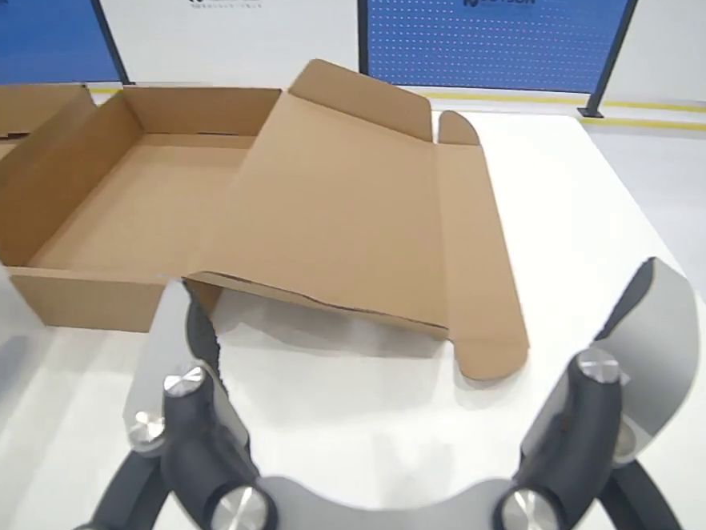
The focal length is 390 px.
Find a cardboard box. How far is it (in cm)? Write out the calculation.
Location: (322, 193)
Opposite edges: (26, 172), (501, 233)
Apparent span = √((501 − 26)² + (233 − 172)²) = 479 px
True span ≈ 48.2 cm
Depth = focal length × true span ÷ apparent span = 390 × 48.2 ÷ 479 = 39.2 cm
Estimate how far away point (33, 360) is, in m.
0.278
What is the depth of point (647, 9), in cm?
205.0
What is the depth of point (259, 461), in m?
0.245
